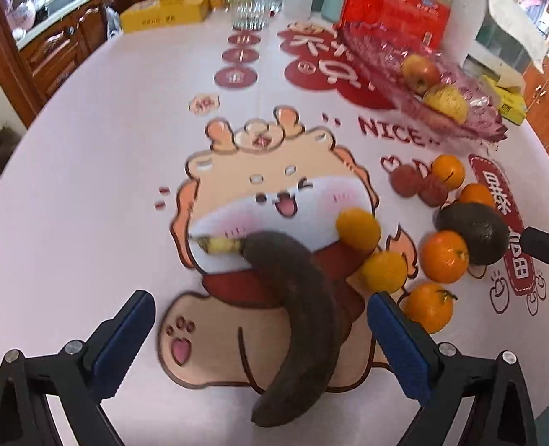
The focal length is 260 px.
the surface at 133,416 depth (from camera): 12.1 cm.
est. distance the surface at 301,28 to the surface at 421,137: 33.2 cm.
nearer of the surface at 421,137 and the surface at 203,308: The surface at 203,308.
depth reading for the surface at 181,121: 24.3 cm.
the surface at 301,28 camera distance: 40.7 cm.
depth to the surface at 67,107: 25.0 cm.
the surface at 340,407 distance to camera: 14.2 cm.
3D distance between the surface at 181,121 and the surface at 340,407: 29.4 cm.
